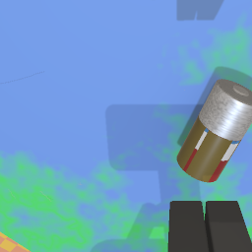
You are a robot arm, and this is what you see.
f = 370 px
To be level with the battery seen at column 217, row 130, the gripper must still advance 86 mm.
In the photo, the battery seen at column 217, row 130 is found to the right of the gripper.
